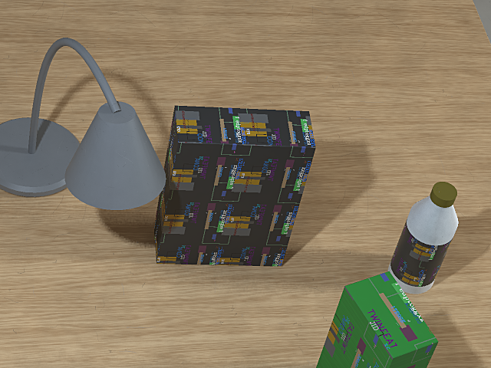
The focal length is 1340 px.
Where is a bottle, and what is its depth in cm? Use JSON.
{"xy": [425, 240], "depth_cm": 161.7}
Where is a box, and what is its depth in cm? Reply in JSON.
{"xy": [232, 185], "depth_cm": 156.2}
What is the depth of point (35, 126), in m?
1.684
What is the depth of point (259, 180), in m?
1.560
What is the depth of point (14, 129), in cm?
174.7
